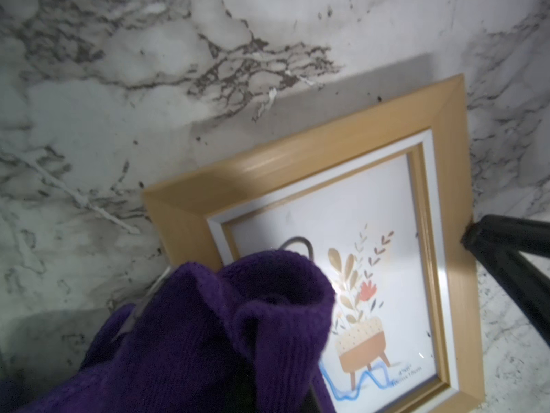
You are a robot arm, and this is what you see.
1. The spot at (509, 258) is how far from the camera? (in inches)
Depth: 4.9 inches.
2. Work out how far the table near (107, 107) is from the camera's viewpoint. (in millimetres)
It's about 83 millimetres away.
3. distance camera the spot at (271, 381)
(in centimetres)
That's 6.4 centimetres.
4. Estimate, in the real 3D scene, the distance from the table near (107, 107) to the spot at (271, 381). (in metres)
Roughly 0.103 metres.
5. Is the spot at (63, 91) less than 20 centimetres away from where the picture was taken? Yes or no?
yes
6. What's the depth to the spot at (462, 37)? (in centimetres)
The depth is 11.9 centimetres.
